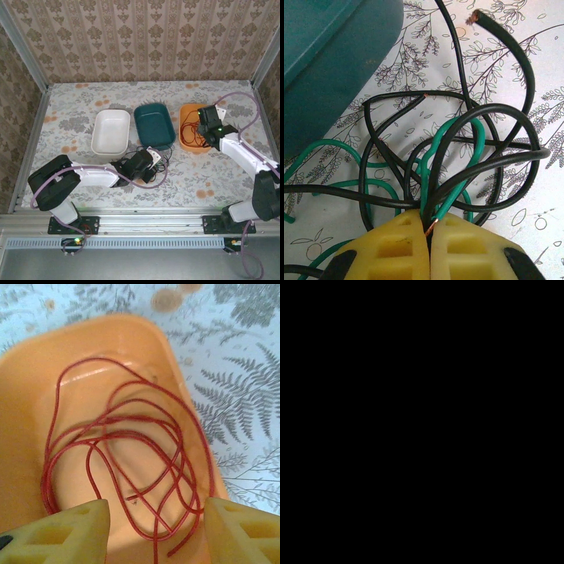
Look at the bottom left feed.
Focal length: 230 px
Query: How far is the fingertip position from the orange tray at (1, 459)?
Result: about 15.3cm
